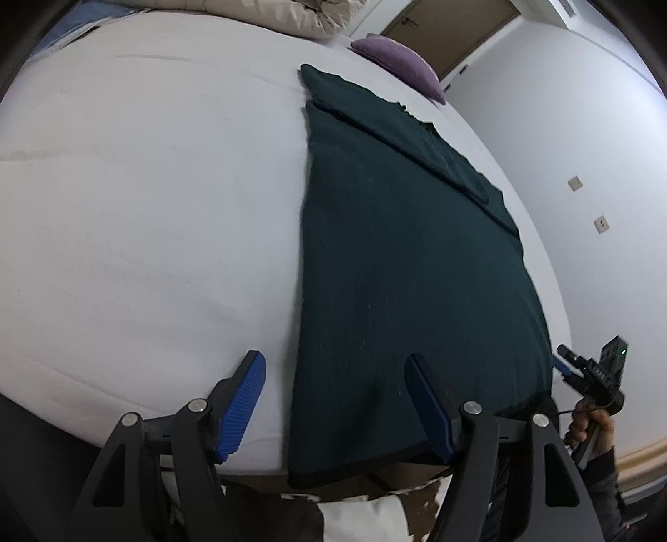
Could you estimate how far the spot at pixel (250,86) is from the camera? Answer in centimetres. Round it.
21 centimetres
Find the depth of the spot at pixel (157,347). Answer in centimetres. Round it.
9 centimetres
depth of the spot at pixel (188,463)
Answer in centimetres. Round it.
5 centimetres
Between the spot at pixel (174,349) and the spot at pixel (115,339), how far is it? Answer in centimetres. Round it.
3 centimetres
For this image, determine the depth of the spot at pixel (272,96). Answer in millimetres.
223 millimetres
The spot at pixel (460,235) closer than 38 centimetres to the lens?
Yes
